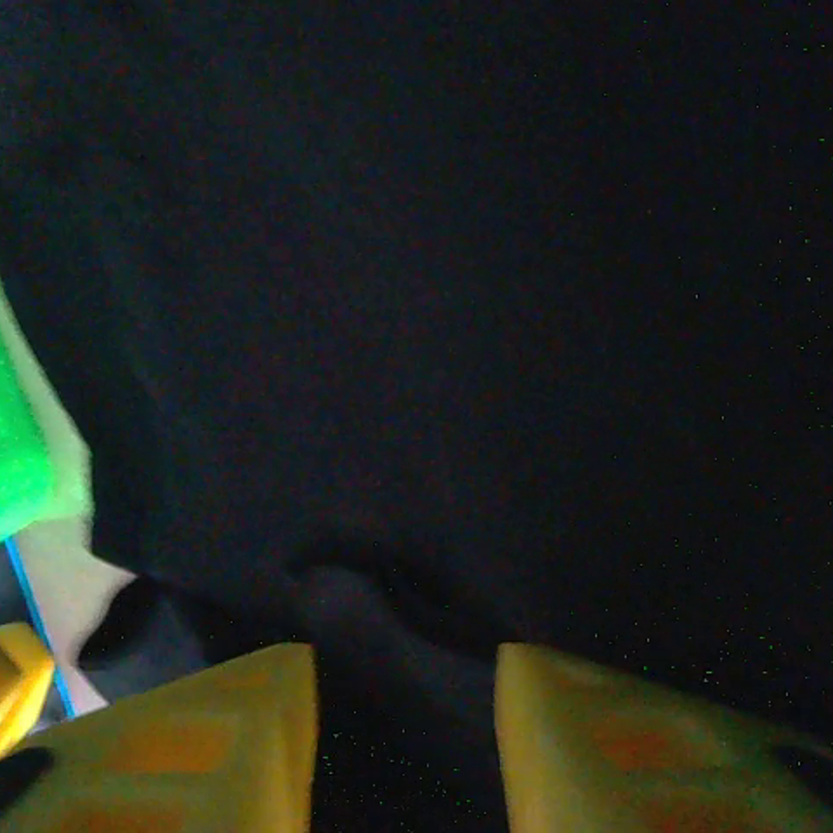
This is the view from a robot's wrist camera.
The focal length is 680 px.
how far is the black cloth seen at (457, 328) off the gripper centerline, left or right? A rough figure will do.
Probably 0.01 metres to the right.
If we only count the gripper's forward direction, how far is the black cloth seen at (457, 328) from the fingertips? A rough figure will do.
0.04 metres in the pointing direction.
Wrist camera view: which way, up or down, to aim the gripper at the black cloth seen at (457, 328)?
Shift up.
